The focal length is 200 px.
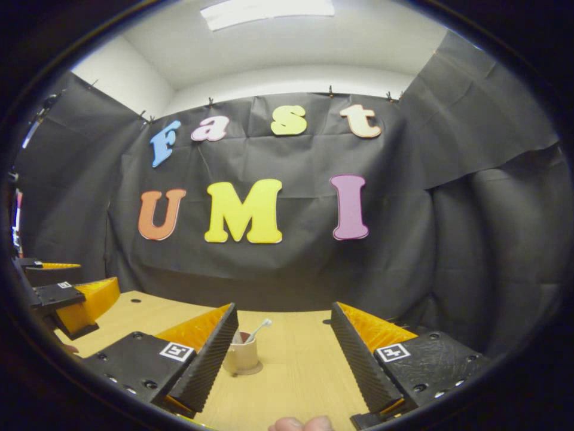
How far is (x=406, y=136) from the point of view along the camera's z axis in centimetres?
85.1

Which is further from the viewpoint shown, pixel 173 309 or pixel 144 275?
pixel 144 275

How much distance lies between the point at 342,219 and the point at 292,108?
2.876 feet

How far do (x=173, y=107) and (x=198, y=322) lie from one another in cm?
258.8

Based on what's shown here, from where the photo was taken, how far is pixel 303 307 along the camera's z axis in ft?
2.337

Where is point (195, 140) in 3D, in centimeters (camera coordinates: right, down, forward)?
(-58.3, -54.1, 104.3)

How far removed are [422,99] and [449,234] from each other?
0.854m

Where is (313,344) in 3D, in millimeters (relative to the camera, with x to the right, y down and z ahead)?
(77, 425, 439)

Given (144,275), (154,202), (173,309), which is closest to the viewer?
(173,309)

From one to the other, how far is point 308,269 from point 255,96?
4.367 ft

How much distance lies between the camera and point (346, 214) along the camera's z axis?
752 millimetres

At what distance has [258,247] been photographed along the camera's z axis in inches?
30.49

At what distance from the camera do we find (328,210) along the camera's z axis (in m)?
0.767

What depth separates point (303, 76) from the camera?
156.5cm

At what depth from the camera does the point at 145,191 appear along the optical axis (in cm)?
97.6

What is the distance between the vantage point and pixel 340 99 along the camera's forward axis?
1.070 m

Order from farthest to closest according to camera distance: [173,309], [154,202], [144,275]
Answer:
[154,202], [144,275], [173,309]

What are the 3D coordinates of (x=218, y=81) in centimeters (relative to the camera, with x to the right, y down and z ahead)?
(-84.9, -189.2, 172.1)

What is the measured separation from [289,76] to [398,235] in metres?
2.076

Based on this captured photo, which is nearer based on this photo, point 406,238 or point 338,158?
point 406,238

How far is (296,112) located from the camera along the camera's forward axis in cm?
103.5

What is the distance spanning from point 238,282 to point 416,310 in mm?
803
